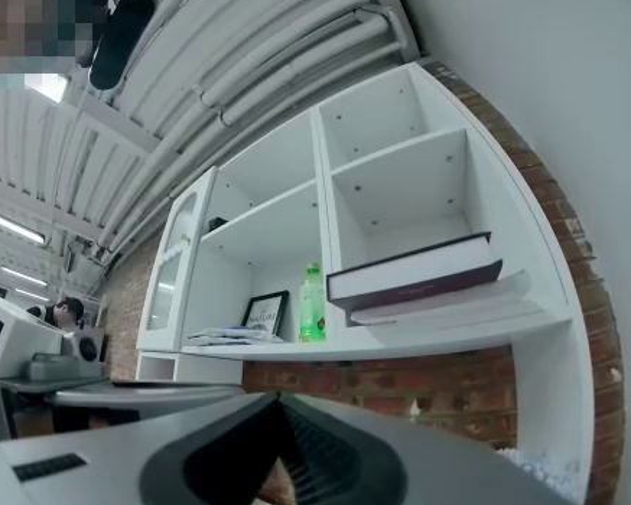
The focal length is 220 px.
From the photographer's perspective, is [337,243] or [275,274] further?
[275,274]

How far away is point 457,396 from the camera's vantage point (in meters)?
0.380

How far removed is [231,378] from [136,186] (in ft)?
5.658

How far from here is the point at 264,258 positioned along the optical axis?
68.5cm

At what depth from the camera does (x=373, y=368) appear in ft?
1.619

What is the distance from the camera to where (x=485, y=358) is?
1.274ft

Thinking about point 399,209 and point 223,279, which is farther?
point 223,279

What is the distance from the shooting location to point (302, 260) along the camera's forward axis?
2.197ft

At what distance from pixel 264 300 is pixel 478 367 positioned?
595 millimetres

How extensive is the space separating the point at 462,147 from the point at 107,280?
4.268m

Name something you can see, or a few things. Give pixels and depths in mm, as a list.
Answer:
- book (410,277): 189 mm

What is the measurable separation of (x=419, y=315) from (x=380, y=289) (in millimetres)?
59

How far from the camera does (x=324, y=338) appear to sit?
43.3 centimetres

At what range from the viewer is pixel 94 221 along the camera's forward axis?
2151mm

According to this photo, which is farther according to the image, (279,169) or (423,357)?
(279,169)

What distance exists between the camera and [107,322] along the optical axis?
182.2 centimetres

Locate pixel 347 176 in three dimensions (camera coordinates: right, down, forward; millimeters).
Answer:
(62, -147, 424)

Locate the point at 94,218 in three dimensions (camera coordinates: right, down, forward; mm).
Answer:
(-2897, -590, 2099)
